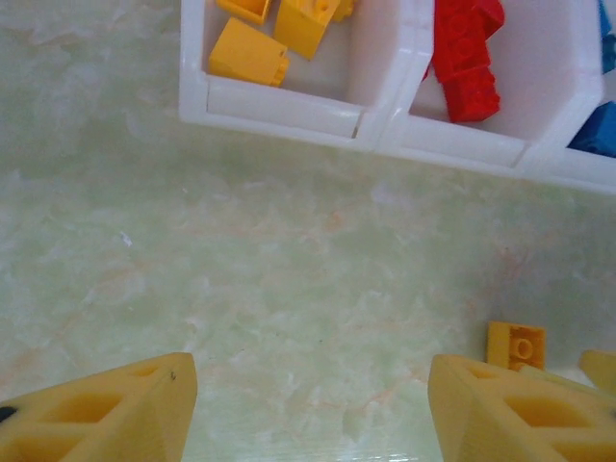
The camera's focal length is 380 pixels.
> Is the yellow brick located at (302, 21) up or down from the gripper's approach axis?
For pointing at the yellow brick located at (302, 21), the required vertical shift in the gripper's frame is up.
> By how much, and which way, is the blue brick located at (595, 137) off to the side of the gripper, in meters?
The left/right displacement of the blue brick located at (595, 137) relative to the tool tip is 0.219 meters right.
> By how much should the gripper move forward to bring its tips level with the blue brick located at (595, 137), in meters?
Looking down the gripper's axis, the fingertips are behind the blue brick located at (595, 137) by 0.227 meters.
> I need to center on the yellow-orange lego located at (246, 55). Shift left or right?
Horizontally, the yellow-orange lego located at (246, 55) is offset from the gripper to the left.
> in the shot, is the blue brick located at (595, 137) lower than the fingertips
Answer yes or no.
No.
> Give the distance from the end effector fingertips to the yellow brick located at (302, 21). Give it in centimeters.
The straight-line distance between the gripper tips and the yellow brick located at (302, 21) is 22.2 centimeters.
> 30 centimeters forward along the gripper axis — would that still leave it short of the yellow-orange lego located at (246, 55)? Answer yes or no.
No.
